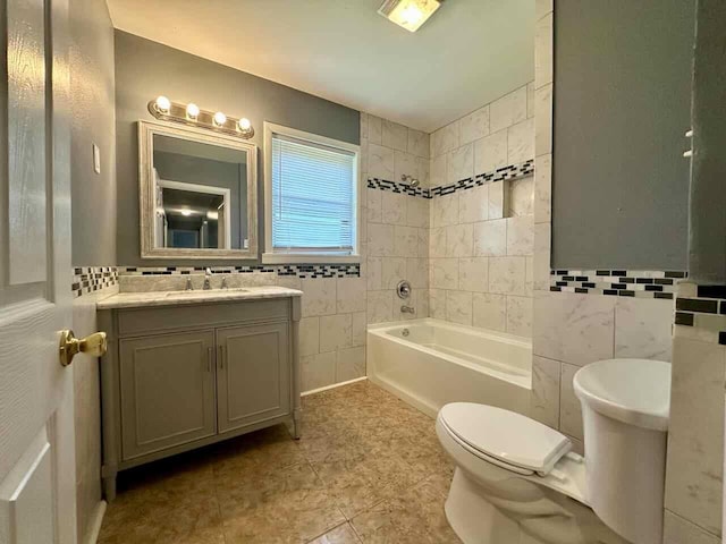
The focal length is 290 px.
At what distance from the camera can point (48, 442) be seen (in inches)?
18.8

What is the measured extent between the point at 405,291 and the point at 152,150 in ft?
7.48

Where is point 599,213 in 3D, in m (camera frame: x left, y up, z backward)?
(-1.02, 0.25, -1.26)

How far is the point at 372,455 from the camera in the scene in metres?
1.64

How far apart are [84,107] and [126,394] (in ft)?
4.08

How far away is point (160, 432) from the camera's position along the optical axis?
1418 millimetres

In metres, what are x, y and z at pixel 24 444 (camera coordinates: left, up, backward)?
(0.45, -0.23, -0.39)

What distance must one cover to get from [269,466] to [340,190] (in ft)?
6.76

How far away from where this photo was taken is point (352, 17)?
166 centimetres

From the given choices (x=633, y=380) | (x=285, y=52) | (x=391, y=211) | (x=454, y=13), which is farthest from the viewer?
(x=391, y=211)

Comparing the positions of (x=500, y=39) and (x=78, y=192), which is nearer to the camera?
(x=78, y=192)

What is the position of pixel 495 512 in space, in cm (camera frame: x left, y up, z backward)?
(-49, -90, -110)

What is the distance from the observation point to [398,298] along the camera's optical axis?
9.56ft

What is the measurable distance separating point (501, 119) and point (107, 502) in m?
3.43

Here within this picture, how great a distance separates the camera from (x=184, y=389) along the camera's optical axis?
1.47 metres

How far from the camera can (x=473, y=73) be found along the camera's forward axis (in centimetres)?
212

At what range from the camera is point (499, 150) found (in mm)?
2461

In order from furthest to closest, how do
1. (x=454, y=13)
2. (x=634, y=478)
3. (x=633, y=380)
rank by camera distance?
(x=454, y=13) → (x=633, y=380) → (x=634, y=478)

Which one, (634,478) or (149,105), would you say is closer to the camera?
(634,478)

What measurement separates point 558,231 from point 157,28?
251cm

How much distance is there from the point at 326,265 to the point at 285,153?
0.95 metres

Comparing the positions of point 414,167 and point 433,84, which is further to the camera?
point 414,167

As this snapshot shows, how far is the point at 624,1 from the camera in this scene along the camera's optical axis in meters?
1.17
